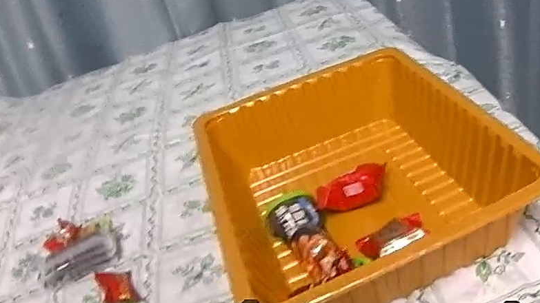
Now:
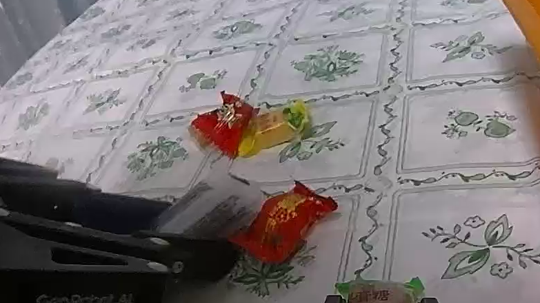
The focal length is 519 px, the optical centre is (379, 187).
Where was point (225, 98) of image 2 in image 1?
[60, 222]
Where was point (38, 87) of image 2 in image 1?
out of view
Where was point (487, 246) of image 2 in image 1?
[202, 270]
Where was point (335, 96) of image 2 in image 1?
[123, 206]
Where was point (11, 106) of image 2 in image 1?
out of view
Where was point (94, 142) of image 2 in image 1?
out of view
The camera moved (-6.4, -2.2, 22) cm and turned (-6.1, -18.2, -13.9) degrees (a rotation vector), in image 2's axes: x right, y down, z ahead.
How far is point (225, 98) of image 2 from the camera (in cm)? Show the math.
Match in image 1: (60, 222)
Lens distortion: too large to triangulate
Depth ≈ 30.5 cm
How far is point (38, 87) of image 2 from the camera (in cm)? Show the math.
Match in image 1: out of view, so can't triangulate
Depth ≈ 47.0 cm
